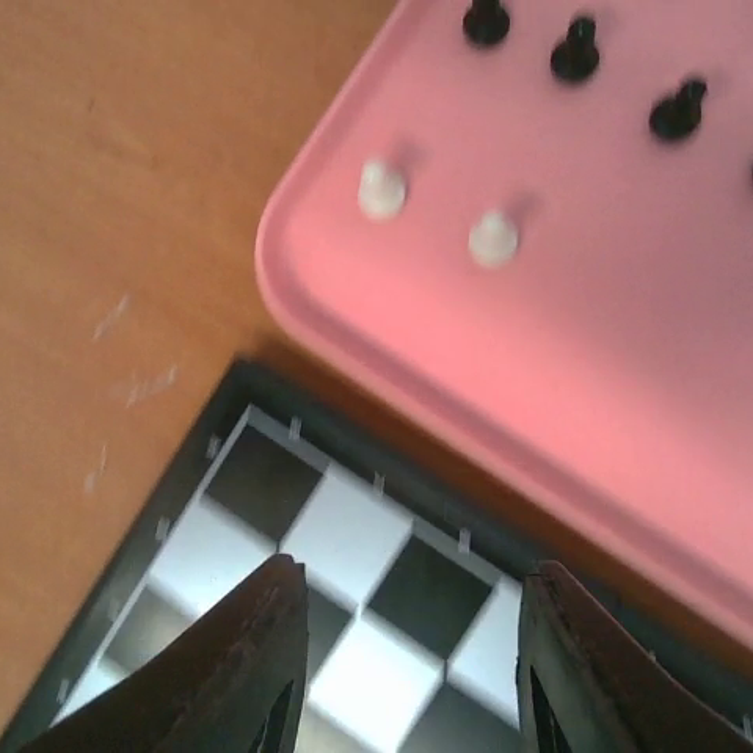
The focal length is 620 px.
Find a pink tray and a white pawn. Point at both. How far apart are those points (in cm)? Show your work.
Pink tray: pixel (681, 369), depth ~ 19.4 cm
White pawn: pixel (381, 184), depth ~ 20.3 cm
Gap across the image ~ 11.3 cm
Depth gap = 20.3 - 19.4 = 0.9 cm
Distance = sqrt(gap across the image**2 + depth gap**2) = sqrt(11.3**2 + 0.9**2) = 11.3 cm
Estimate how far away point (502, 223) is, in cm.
20.1
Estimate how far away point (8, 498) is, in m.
0.223
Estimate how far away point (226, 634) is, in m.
0.065
